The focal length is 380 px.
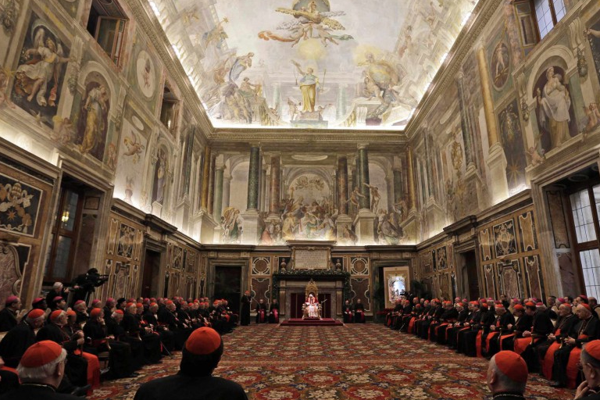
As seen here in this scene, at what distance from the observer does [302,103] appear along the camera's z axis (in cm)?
2148

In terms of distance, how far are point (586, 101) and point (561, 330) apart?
15.8ft

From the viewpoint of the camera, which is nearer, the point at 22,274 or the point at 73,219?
the point at 22,274

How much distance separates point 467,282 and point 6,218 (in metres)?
13.1

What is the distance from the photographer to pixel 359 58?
64.1 feet

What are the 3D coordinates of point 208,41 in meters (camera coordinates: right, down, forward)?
(-3.95, -6.96, 16.75)

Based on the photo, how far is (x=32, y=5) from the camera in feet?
25.4

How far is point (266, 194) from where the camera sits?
21.0 meters

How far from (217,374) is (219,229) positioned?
1458 centimetres

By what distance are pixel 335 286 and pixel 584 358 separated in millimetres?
16606

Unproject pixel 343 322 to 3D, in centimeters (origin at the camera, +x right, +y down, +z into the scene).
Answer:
(213, 592, 1813)

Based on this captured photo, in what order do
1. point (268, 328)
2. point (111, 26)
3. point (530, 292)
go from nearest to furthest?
point (530, 292), point (111, 26), point (268, 328)

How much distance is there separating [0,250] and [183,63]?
11.7 meters

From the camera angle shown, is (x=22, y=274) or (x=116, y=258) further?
(x=116, y=258)

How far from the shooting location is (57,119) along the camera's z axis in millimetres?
8588

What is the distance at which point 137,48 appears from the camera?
1252 cm

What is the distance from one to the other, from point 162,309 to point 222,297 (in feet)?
32.3

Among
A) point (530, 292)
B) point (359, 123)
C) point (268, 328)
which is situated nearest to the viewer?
point (530, 292)

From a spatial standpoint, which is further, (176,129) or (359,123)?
(359,123)

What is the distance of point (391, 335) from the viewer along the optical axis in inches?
483

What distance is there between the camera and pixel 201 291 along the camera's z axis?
1919 centimetres

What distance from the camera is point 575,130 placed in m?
8.01

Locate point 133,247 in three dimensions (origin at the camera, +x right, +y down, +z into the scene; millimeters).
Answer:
(-5049, 1445, 11811)
